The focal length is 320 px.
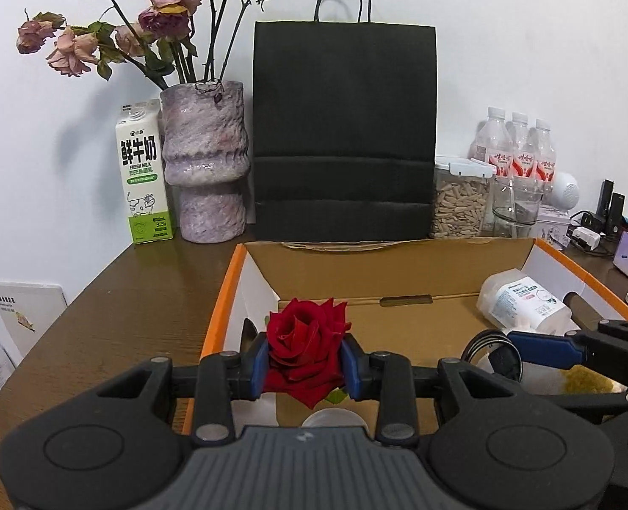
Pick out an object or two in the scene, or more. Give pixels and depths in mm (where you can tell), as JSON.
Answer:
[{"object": "glass jar", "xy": [516, 208]}, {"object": "open cardboard box", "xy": [224, 301], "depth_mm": 194}, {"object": "black paper bag", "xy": [343, 140], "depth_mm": 408}, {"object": "milk carton", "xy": [144, 169], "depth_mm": 428}]

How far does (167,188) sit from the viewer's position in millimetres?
455

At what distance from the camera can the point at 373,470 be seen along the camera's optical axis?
4.7 centimetres

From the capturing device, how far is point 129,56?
13.32 inches

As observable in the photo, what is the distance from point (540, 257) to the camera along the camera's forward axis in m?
0.290

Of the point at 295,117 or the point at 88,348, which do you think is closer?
the point at 88,348

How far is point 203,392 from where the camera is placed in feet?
0.245

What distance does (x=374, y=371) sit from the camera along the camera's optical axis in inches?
3.99

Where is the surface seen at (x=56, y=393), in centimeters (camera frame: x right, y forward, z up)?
(-22.0, 18.4, -11.8)

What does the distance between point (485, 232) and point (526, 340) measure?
36.5 cm

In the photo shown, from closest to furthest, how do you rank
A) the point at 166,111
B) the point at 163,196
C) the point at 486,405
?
1. the point at 486,405
2. the point at 166,111
3. the point at 163,196

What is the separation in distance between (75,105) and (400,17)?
643mm

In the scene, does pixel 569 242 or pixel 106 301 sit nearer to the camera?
pixel 106 301

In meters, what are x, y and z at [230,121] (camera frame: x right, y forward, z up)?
(-0.115, 0.404, 0.187)

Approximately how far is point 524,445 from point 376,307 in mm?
265

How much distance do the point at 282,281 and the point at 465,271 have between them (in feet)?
0.632

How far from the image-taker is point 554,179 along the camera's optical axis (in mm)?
492

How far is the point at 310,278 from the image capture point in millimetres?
304
